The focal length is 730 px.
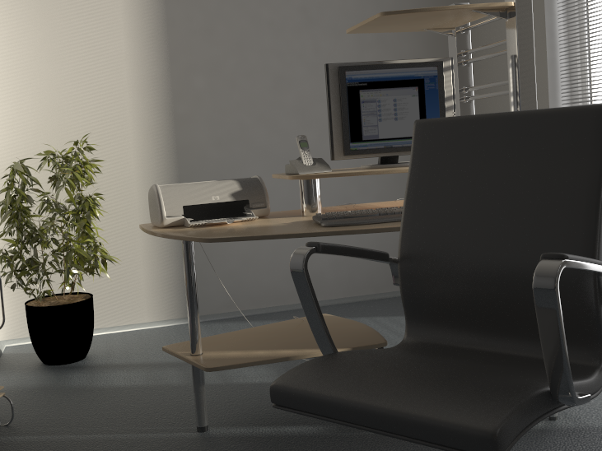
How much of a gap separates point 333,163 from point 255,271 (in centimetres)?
82

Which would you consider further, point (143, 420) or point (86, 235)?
point (86, 235)

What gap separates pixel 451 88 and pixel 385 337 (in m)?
1.41

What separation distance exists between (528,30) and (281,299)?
92.6 inches

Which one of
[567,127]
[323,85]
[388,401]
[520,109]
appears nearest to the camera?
[388,401]

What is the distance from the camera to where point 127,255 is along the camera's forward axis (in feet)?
13.8

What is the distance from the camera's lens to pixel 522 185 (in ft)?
5.40

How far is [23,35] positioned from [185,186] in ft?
6.15

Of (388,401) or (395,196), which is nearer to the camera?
(388,401)

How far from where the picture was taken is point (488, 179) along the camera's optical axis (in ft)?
5.59

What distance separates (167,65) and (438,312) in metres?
2.88

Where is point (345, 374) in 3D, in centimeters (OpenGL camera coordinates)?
(9, -29, -145)

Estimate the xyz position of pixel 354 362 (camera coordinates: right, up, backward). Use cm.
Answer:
(11, -28, -152)

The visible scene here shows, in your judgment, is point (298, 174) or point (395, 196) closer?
point (298, 174)

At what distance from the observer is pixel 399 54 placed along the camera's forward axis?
456 cm

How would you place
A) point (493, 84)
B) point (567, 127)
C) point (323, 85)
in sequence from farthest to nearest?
point (323, 85)
point (493, 84)
point (567, 127)

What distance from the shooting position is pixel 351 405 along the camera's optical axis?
1.34 m

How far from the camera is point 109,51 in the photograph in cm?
409

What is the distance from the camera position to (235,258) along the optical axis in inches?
173

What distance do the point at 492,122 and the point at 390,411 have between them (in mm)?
776

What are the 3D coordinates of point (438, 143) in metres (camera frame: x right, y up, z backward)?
(0.34, 0.20, -1.81)

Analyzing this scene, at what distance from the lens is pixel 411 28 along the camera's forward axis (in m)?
3.04

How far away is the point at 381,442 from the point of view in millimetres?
2463
